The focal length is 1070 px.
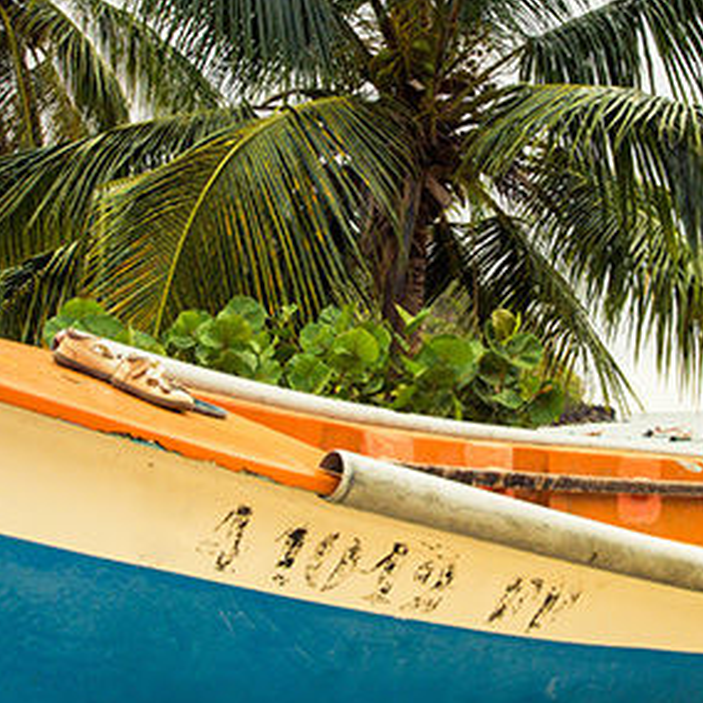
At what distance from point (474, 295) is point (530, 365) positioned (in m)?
3.45

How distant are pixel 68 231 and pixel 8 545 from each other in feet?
20.6

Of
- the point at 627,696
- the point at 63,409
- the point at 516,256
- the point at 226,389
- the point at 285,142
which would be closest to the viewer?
the point at 63,409

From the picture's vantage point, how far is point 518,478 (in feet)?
7.56

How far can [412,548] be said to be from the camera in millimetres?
1606

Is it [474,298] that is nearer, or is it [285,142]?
[285,142]

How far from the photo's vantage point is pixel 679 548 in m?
1.87

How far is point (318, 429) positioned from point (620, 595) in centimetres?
102

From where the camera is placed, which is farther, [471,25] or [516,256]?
[516,256]

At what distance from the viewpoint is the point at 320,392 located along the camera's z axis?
4659mm

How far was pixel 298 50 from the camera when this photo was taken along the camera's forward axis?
674 centimetres

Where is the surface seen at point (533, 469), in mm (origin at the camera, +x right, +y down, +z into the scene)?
(516, 329, 3023)

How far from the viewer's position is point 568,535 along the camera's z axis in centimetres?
170

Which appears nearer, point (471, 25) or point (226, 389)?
point (226, 389)

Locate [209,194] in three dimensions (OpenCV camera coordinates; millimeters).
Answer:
(-766, -854, 5752)

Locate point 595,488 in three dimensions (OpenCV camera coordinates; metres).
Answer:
(0.58, 0.32, 2.54)

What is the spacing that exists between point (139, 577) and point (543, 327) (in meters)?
7.20

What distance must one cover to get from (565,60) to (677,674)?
19.7 feet

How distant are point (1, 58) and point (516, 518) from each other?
10.6 m

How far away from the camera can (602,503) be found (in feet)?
8.72

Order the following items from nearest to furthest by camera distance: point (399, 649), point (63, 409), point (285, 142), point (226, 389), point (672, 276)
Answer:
point (63, 409) → point (399, 649) → point (226, 389) → point (285, 142) → point (672, 276)

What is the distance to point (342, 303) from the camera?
20.3ft

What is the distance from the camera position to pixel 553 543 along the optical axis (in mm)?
1693
